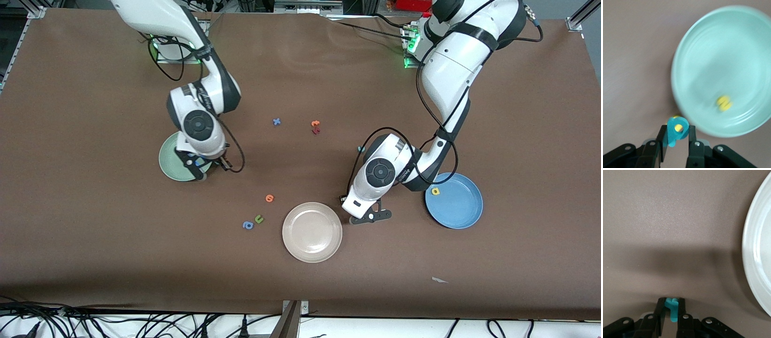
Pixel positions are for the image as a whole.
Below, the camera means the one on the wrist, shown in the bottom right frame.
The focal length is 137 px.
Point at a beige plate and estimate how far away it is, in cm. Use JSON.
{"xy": [770, 257], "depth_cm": 14.9}
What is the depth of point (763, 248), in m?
0.148
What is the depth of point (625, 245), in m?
0.150
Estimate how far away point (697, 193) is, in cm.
14.3
